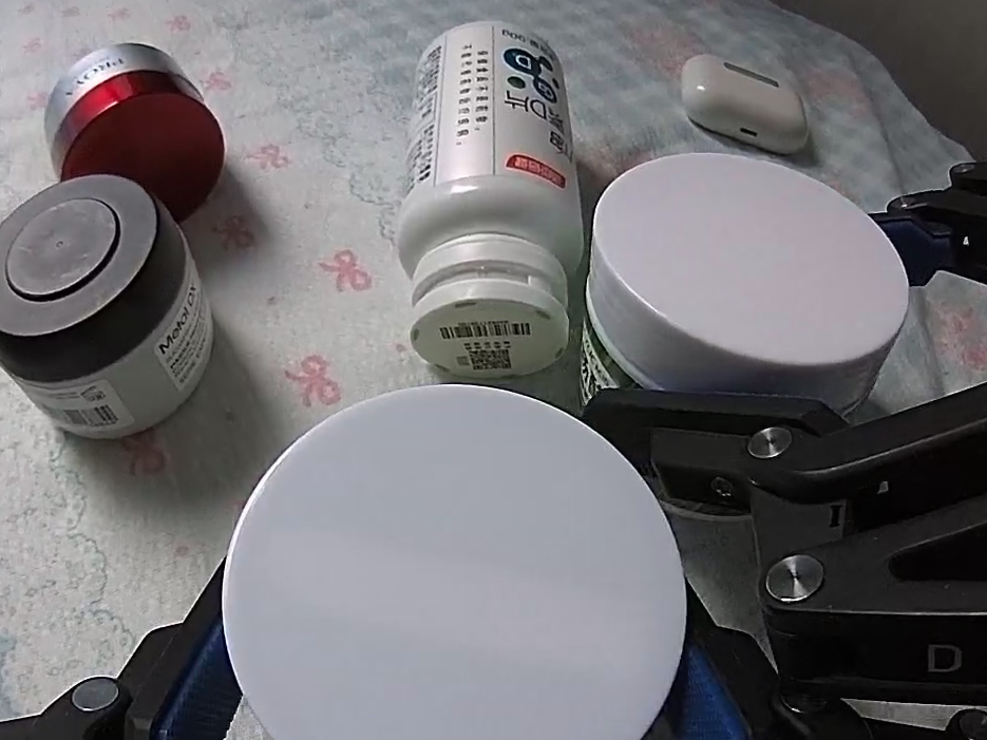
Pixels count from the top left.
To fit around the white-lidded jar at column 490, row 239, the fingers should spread 45 mm.
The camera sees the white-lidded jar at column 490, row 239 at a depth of 147 mm.
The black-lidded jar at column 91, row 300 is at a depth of 117 mm.
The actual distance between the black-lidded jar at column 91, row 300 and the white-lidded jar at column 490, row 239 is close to 89 mm.
